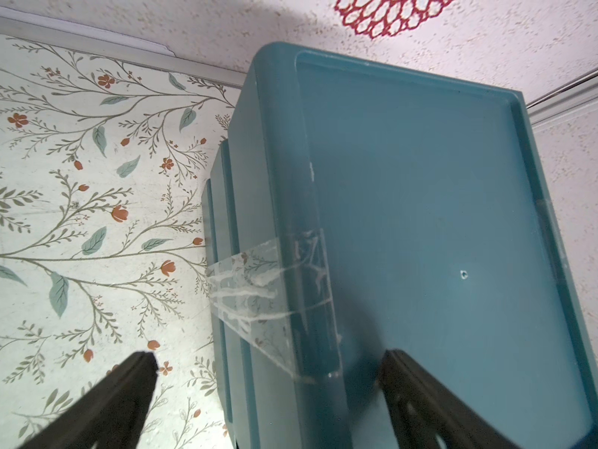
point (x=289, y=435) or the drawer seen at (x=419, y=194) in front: point (x=289, y=435)
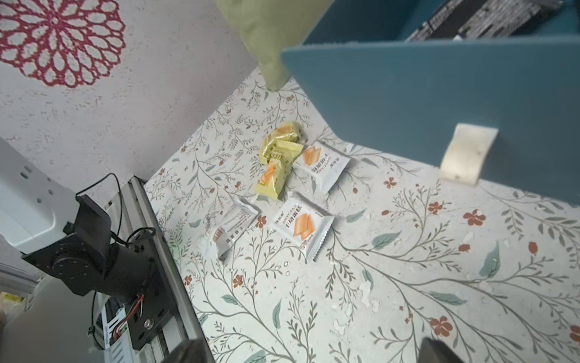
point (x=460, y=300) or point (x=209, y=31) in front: point (x=460, y=300)
